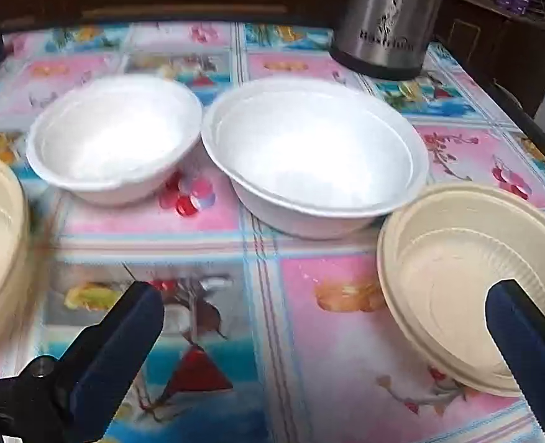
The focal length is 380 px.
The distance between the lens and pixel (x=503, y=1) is 102.4 centimetres.
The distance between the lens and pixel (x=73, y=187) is 20.1 centimetres.
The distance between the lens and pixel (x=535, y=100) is 129.1 centimetres.
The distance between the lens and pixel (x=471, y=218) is 23.5 centimetres.
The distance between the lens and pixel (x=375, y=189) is 26.9 centimetres.
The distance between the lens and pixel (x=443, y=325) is 20.9 centimetres.
